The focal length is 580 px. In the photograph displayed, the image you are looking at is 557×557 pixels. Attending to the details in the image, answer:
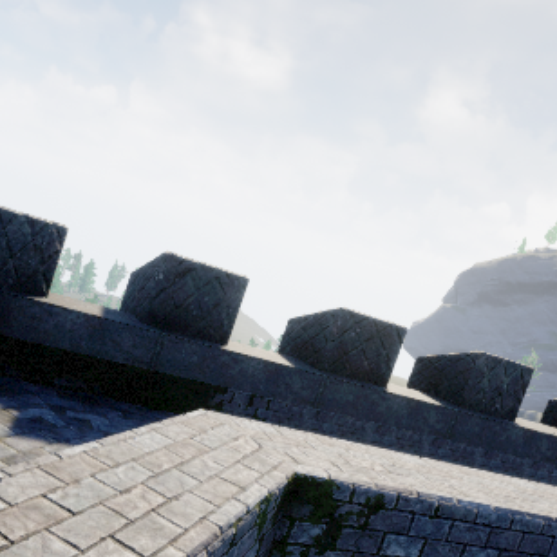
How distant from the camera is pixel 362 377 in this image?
9613 mm

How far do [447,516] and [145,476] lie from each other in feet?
9.15

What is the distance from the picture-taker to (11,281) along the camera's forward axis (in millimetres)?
6759

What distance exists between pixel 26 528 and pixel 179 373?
5.73m

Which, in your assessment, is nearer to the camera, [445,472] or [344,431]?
[445,472]

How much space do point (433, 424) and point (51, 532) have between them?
866cm

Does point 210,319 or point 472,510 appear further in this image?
point 210,319

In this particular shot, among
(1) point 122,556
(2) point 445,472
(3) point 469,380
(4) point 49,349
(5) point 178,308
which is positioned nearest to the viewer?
(1) point 122,556

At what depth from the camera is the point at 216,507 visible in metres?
2.97

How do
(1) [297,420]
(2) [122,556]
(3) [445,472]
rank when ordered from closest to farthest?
(2) [122,556]
(3) [445,472]
(1) [297,420]

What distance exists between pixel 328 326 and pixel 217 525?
21.9 feet

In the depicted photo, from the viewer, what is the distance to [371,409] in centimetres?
940

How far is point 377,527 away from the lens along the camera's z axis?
176 inches

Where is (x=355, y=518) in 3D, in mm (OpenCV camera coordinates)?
(536, 1785, 4353)

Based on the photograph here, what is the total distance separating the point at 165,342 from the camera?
302 inches

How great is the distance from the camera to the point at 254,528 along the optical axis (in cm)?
332

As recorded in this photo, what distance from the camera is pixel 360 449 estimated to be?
5295 millimetres

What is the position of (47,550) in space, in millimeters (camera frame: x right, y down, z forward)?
(-874, 1035, 2040)

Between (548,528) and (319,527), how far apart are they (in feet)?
7.55

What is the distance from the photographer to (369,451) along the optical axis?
535 cm

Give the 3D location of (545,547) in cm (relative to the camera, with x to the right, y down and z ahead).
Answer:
(224, 234, 533)

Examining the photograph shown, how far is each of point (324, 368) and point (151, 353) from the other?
295 centimetres

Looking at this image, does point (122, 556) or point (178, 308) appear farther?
point (178, 308)
